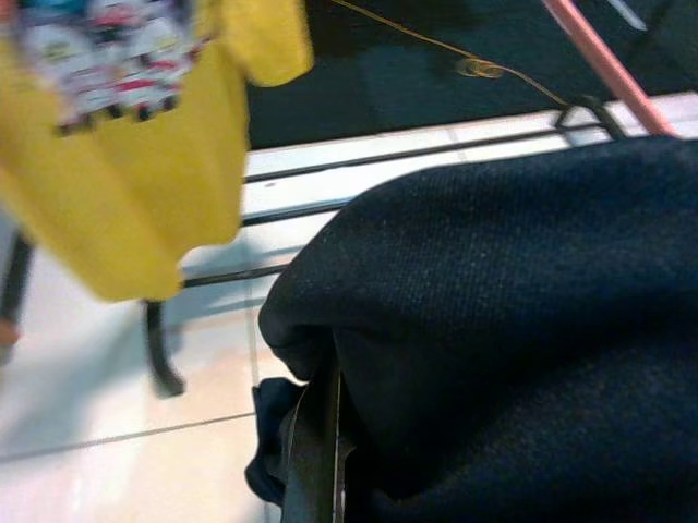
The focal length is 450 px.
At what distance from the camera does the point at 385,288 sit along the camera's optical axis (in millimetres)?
61

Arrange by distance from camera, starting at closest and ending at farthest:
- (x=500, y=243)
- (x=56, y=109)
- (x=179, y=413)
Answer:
(x=500, y=243), (x=56, y=109), (x=179, y=413)

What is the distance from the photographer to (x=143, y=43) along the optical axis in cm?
39.0

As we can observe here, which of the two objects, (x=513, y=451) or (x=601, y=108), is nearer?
(x=513, y=451)

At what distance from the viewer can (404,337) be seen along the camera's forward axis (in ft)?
0.199

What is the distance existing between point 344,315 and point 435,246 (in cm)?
1.7

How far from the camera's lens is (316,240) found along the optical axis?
0.073m

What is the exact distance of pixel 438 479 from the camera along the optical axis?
0.203ft

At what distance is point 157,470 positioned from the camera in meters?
0.722

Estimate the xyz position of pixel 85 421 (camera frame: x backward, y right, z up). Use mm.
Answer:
(-764, -462, -282)

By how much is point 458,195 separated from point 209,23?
472mm

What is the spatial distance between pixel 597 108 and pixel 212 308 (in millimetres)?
958

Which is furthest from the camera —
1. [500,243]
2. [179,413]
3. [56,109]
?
[179,413]

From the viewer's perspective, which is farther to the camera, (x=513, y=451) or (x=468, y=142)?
(x=468, y=142)

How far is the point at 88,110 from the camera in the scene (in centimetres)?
40.4

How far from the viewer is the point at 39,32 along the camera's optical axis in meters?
0.343

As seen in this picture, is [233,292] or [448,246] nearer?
[448,246]

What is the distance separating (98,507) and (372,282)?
850mm

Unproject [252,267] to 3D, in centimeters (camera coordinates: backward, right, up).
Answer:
(-90.2, -20.1, -1.6)

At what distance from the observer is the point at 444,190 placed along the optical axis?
0.061 meters

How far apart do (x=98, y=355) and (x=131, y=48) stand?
2.067 feet

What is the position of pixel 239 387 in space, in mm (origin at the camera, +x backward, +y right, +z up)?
(-788, -200, -229)

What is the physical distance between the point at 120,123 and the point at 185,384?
509mm
